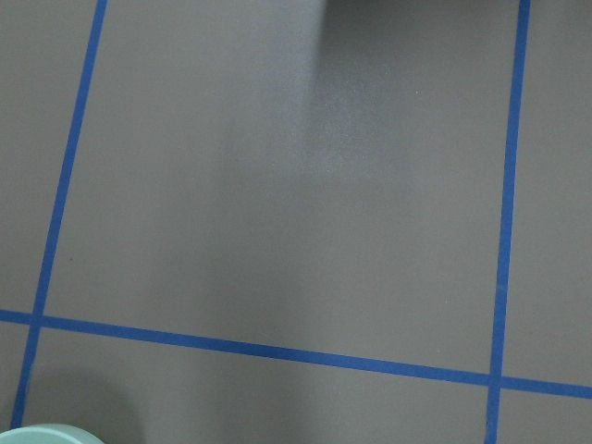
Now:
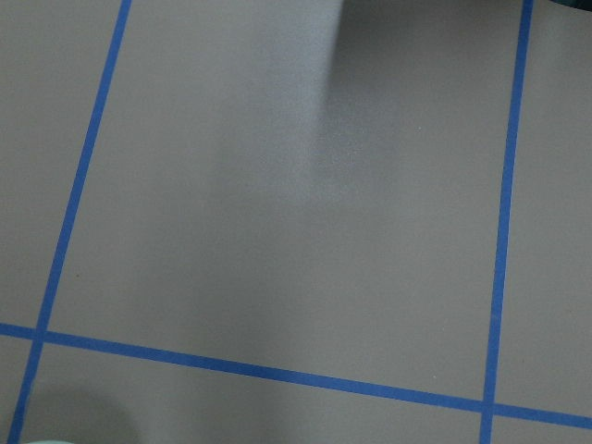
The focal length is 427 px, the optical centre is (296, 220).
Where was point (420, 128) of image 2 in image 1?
[419, 94]
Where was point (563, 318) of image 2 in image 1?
[573, 287]
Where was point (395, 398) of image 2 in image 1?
[399, 373]
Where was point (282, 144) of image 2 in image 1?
[275, 117]
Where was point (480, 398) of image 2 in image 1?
[487, 371]
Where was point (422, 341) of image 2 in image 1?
[425, 315]
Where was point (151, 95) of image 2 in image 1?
[138, 72]
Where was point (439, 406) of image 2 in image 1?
[445, 381]
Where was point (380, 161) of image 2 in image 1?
[378, 131]
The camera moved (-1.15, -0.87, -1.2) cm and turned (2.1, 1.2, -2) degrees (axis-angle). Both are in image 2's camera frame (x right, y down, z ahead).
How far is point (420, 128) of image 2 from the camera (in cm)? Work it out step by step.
Match in image 1: (419, 94)
Lens distortion: small
With the camera's turn undone = (419, 94) rotated by (-2.1, -1.2, 2) degrees = (412, 116)
Disparity in y = 116 − 128 = -12 px
Pixels from centre = 116 − 220 = -104 px
Depth = (focal length × move down − pixels from centre × move ahead) ÷ disparity = (427 × (-0.87) − (-104) × (-1.2)) ÷ (-12) = (-371.49 − 124.8) ÷ (-12) = -496.29 ÷ (-12) = 41.4 cm
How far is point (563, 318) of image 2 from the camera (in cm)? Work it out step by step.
Match in image 1: (573, 287)
Lens distortion: small
With the camera's turn undone = (573, 287) rotated by (-2.1, -1.2, 2) degrees = (560, 312)
Disparity in y = 312 − 318 = -6 px, too small to triangulate
Estimated depth ≈ 39.0 cm
